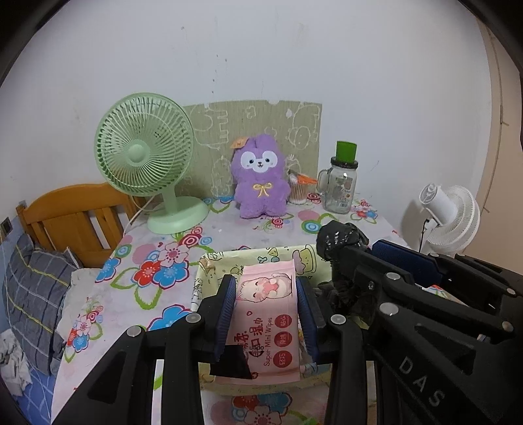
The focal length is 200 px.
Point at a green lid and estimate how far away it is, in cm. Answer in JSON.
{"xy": [345, 149], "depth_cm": 42.7}
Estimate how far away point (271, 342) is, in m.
0.09
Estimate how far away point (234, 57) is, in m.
0.38
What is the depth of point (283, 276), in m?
0.12
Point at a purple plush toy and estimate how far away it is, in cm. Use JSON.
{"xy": [257, 167], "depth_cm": 46.7}
